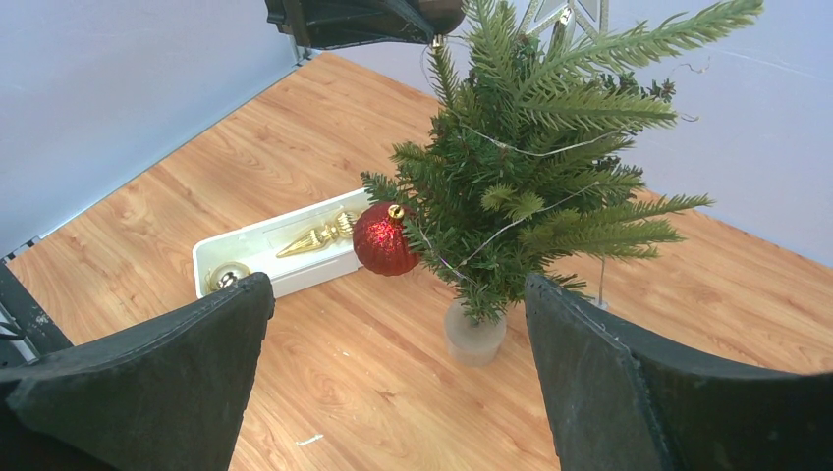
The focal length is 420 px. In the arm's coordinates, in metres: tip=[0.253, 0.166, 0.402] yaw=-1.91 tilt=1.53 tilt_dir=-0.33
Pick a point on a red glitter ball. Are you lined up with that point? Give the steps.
Red glitter ball: pixel (386, 255)
Going straight down, the gripper lands at: (418, 467)
Error right in the picture ≈ -0.018 m
Error up in the picture ≈ 0.099 m
Picture right, in the arm's axes = (cos(yaw), sin(yaw)) = (cos(-1.91), sin(-1.91)) = (-0.333, -0.943)
Picture up, in the arm's axes = (-sin(yaw), cos(yaw)) = (0.943, -0.333)
Move = error right × picture right + error up × picture up = -0.018 × (-0.333, -0.943) + 0.099 × (0.943, -0.333) = (0.099, -0.016) m
Goal = tip + move = (0.253, 0.166) + (0.099, -0.016) = (0.352, 0.150) m
Length of the move = √(0.099² + (-0.016)²) = 0.100 m
Lined up (within 0.02 m)? 0.100 ≥ 0.02, so no
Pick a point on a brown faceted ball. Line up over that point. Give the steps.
Brown faceted ball: pixel (446, 19)
Going straight down, the gripper lands at: (418, 467)
Error right in the picture ≈ 0.026 m
Error up in the picture ≈ 0.195 m
Picture right, in the arm's axes = (cos(yaw), sin(yaw)) = (cos(-1.91), sin(-1.91)) = (-0.333, -0.943)
Picture up, in the arm's axes = (-sin(yaw), cos(yaw)) = (0.943, -0.333)
Move = error right × picture right + error up × picture up = 0.026 × (-0.333, -0.943) + 0.195 × (0.943, -0.333) = (0.175, -0.089) m
Goal = tip + move = (0.253, 0.166) + (0.175, -0.089) = (0.428, 0.077) m
Length of the move = √(0.175² + (-0.089)²) = 0.196 m
Already lined up (within 0.02 m)? 0.196 ≥ 0.02, so no
